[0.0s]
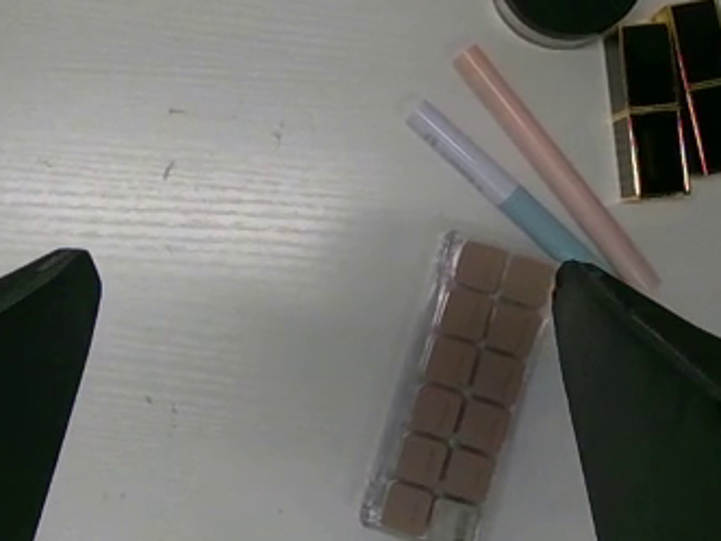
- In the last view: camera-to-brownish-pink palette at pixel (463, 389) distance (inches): 14.3
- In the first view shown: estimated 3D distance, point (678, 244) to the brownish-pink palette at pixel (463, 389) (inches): 4.5
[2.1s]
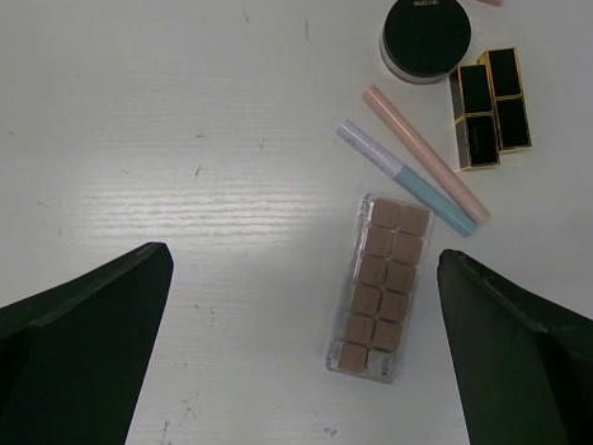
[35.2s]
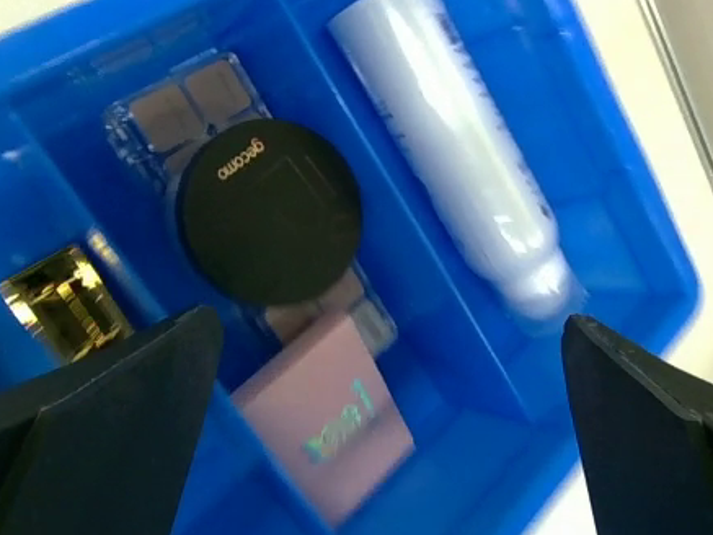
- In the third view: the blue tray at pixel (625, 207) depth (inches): 9.8
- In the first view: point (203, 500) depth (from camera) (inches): 14.7
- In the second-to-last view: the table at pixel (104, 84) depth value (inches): 14.7
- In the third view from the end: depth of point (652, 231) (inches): 14.6
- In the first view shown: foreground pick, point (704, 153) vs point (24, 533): point (24, 533)
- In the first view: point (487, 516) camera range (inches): 14.7
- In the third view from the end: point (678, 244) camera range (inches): 14.6
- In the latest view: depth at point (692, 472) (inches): 3.1
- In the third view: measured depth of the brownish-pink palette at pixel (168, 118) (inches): 8.6
